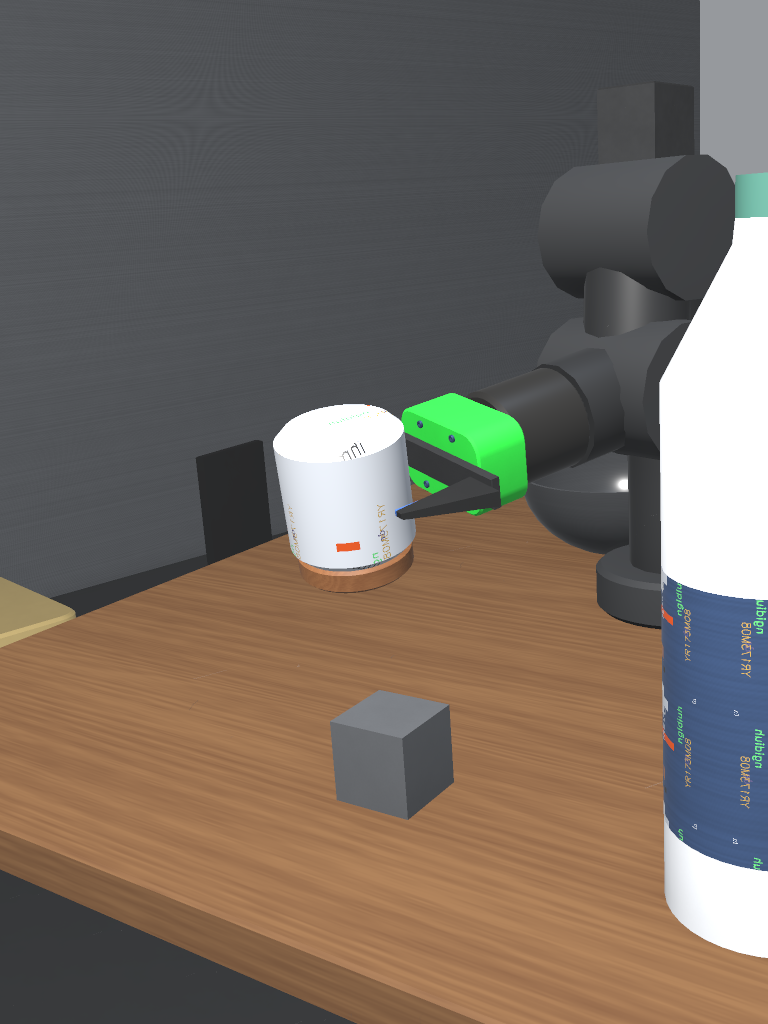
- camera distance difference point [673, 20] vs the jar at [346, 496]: 189.2 in.
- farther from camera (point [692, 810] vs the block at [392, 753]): The block at [392, 753].
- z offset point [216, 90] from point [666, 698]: 134.4 in.
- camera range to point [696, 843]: 19.0 in.
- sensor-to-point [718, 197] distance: 30.3 in.
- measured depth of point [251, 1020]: 66.7 in.
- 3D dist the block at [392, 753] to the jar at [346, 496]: 5.8 in.
